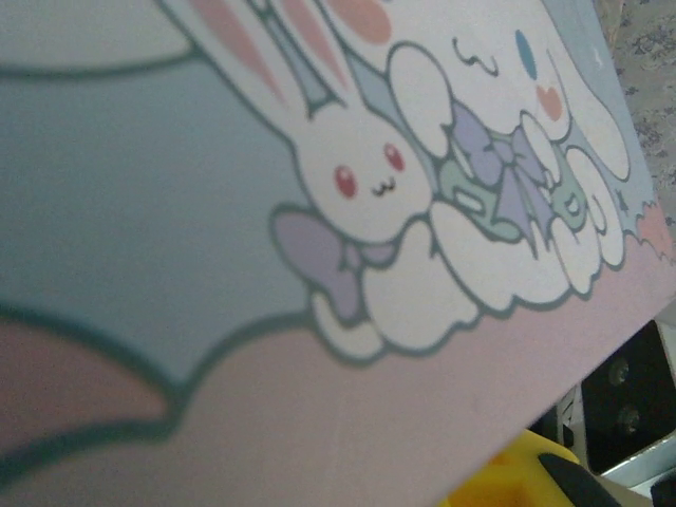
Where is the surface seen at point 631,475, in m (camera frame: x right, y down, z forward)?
(0.088, 0.067, 0.125)

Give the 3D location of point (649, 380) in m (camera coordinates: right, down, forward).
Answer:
(0.093, 0.039, 0.125)

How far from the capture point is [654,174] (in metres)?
0.559

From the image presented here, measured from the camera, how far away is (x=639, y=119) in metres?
0.564

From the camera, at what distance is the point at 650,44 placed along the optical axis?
548 millimetres

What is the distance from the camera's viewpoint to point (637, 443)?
0.123 m

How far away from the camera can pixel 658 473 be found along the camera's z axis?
118 millimetres

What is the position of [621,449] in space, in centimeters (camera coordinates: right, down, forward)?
(8.6, 6.1, 12.7)

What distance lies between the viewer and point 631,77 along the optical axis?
1.854 ft

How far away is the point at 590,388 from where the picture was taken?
14.8cm

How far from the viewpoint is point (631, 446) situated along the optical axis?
0.125 meters

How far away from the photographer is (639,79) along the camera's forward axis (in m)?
0.559
